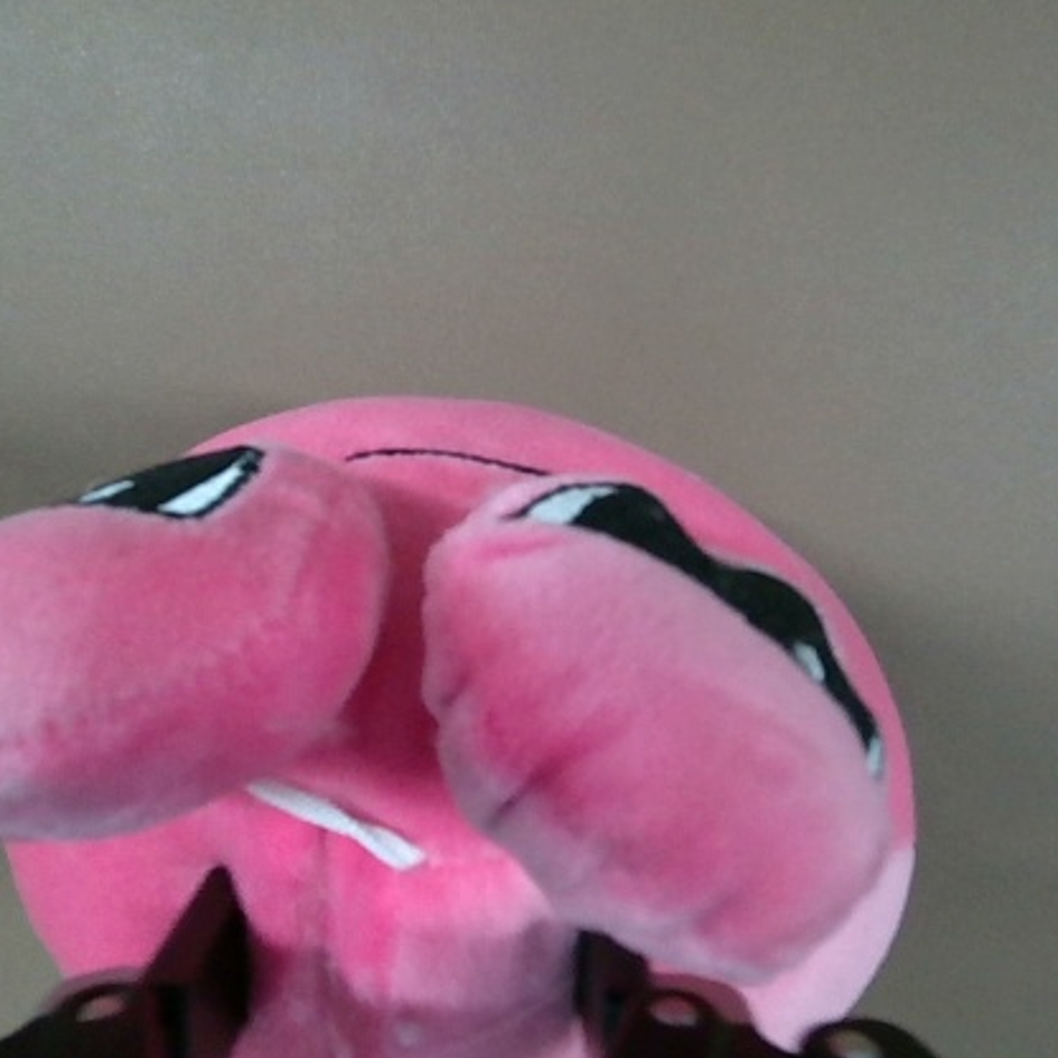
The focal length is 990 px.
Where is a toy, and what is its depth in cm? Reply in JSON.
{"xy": [448, 667], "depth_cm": 12.0}
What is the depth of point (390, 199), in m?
0.248
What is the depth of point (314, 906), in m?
0.146
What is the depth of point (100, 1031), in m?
0.111
